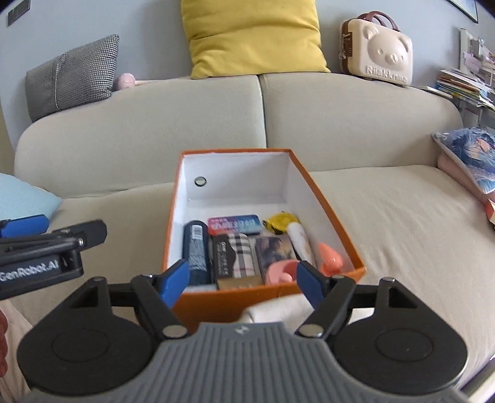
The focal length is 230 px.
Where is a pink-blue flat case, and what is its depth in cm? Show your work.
Location: (235, 224)
Edges: (209, 228), (262, 223)
Size in the image = √((262 − 209)² + (228 − 223)²) = 53 px
Physical size ≈ 9.5 cm
Depth = focal length × physical size ÷ size in the image = 230 × 9.5 ÷ 53 = 41.2 cm
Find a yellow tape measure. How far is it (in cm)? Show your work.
Location: (280, 221)
Edges: (268, 230), (295, 215)
Size in the image = √((295 − 268)² + (230 − 215)²) = 31 px
Physical size ≈ 5.7 cm
Depth = focal length × physical size ÷ size in the image = 230 × 5.7 ÷ 31 = 42.3 cm
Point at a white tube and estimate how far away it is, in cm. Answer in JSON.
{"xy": [302, 245], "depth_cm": 35.8}
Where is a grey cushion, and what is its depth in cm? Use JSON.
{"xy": [74, 74], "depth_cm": 46.2}
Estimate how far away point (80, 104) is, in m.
0.506
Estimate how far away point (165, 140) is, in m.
0.555
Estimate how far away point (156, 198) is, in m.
0.524
